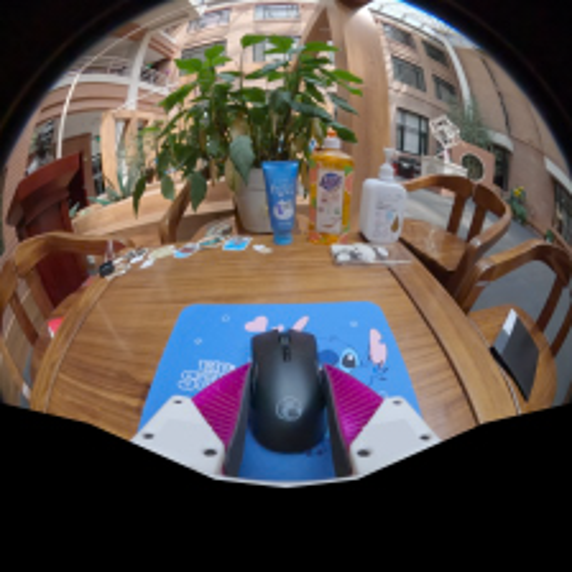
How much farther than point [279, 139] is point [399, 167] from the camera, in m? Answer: 4.234 metres
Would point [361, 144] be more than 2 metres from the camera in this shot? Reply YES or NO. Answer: NO
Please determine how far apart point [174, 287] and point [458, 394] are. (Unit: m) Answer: 0.408 metres
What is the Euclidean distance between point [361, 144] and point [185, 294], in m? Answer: 1.449 metres
